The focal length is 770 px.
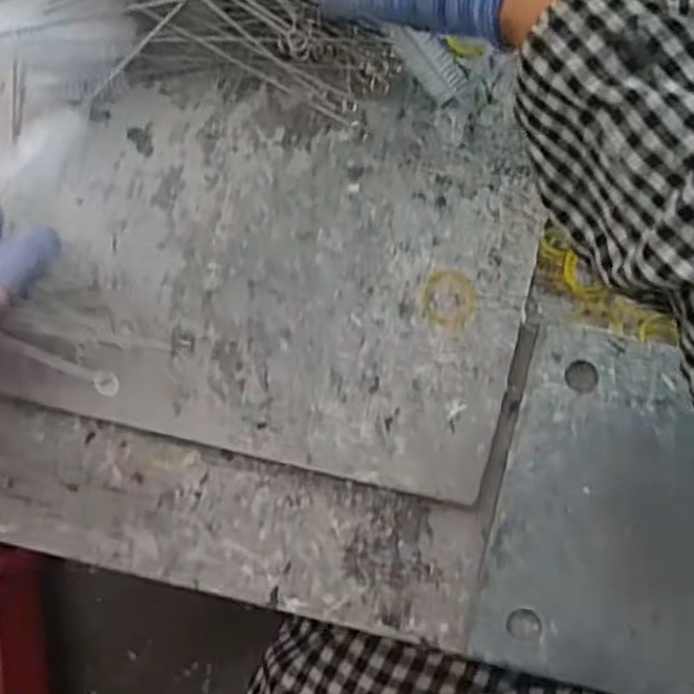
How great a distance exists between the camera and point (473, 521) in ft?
1.404

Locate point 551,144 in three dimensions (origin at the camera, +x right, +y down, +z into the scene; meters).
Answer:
(0.087, -0.086, 0.317)

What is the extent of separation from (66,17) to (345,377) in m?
0.229

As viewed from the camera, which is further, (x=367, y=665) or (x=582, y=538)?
(x=367, y=665)

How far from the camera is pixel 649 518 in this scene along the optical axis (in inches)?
16.31

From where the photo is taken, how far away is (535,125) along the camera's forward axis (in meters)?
0.317

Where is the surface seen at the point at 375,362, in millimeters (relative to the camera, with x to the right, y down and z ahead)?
(17, 8, 424)

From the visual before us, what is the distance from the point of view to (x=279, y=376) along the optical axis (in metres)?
0.428

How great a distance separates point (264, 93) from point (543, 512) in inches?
11.06

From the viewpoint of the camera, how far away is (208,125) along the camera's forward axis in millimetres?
434

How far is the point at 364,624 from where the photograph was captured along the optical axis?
0.430 m

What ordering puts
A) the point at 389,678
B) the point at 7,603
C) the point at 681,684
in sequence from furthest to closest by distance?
the point at 7,603, the point at 389,678, the point at 681,684

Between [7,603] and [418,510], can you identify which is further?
[7,603]

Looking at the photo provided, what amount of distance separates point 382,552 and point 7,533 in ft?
0.679

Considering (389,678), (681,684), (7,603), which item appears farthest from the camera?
(7,603)

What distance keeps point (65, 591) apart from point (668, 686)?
89.1cm

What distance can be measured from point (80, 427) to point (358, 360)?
160 millimetres

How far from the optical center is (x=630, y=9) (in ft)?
0.902

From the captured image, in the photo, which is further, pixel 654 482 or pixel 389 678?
pixel 389 678

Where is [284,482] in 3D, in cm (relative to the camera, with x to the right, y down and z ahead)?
(-3.4, 7.6, 43.8)

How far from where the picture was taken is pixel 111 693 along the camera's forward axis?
1.118 metres

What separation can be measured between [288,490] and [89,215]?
0.619 feet

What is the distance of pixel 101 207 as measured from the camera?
1.435 ft
